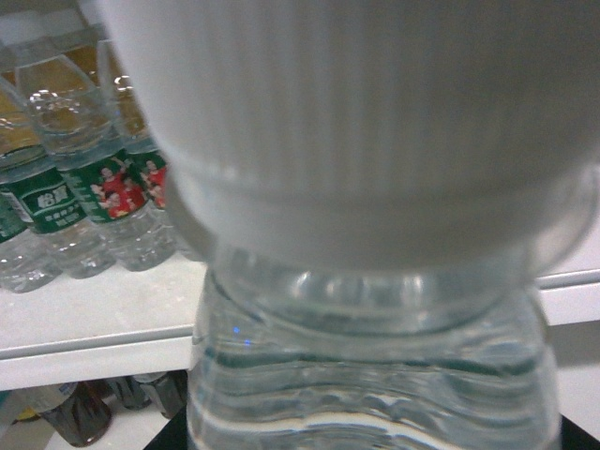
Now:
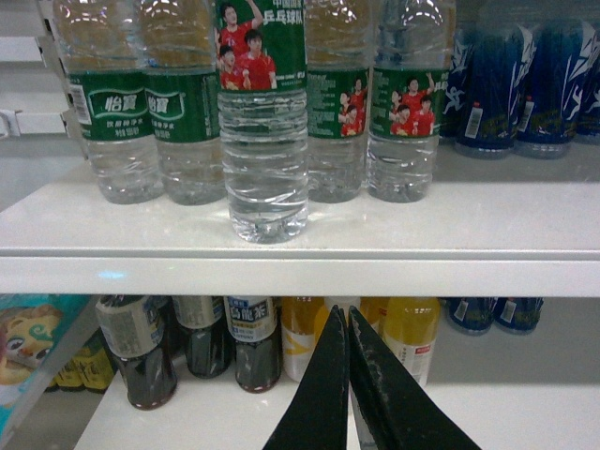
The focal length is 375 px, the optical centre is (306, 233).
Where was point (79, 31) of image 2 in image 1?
out of view
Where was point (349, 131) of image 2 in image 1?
[119, 213]
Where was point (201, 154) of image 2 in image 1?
[7, 253]
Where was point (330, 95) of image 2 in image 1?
[82, 188]
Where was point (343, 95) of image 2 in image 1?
[94, 186]
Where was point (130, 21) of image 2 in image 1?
out of view
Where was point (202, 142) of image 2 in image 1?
[3, 244]
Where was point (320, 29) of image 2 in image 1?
[43, 136]
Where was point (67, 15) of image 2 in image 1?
out of view
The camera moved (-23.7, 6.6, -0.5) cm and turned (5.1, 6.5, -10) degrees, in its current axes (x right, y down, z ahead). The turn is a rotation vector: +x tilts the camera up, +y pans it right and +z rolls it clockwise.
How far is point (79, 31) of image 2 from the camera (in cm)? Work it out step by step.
Match in image 1: out of view, so can't triangulate
Depth: about 28.4 cm
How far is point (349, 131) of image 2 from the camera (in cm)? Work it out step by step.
Match in image 1: (119, 213)
Lens distortion: small
With the camera's turn undone = (119, 213) rotated by (-5.1, -6.5, 10) degrees = (68, 208)
Parallax in x = 68 - 349 = -281 px
Pixels from centre = 68 - 306 = -238 px
Depth = (focal length * move right - pixels from centre * move ahead) / parallax = (375 * (-23.7) - (-238) * (-0.5)) / (-281) = (-8887.5 - 119) / (-281) = -9006.5 / (-281) = 32.1 cm
